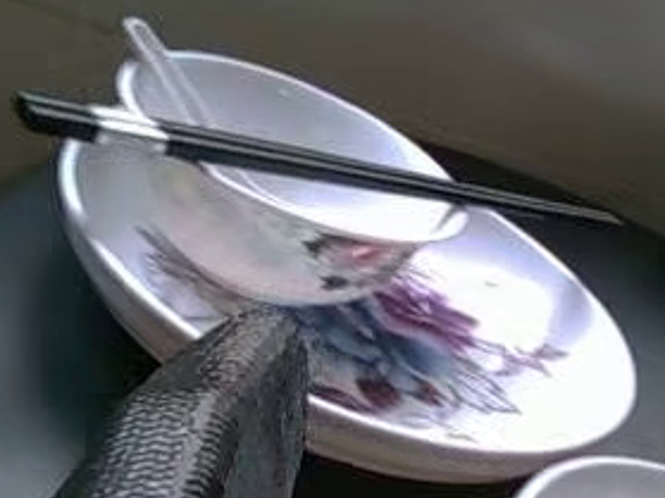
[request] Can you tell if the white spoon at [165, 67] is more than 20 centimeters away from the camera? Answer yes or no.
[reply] Yes
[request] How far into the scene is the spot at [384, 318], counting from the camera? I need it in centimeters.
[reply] 37.4 centimeters
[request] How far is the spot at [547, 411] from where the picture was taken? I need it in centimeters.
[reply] 35.1 centimeters
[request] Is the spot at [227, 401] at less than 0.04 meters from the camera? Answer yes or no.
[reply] No
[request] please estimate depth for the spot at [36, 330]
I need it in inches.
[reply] 12.0 inches
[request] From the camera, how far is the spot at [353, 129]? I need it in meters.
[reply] 0.409 meters
